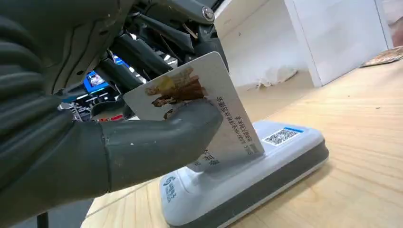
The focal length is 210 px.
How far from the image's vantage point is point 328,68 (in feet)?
1.117

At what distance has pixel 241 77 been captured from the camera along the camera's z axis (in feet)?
2.820

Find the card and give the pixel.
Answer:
(220, 88)

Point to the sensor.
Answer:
[266,161]

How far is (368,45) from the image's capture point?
0.356 metres

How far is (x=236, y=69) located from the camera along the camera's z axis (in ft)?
2.838

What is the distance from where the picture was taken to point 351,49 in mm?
349
